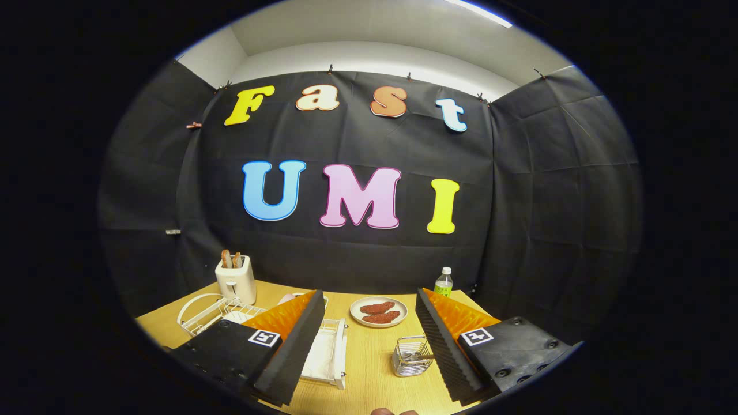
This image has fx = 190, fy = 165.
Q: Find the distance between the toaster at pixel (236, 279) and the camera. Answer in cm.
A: 44.9cm
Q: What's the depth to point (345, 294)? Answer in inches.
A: 27.3in
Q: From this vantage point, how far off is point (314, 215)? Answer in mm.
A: 751mm
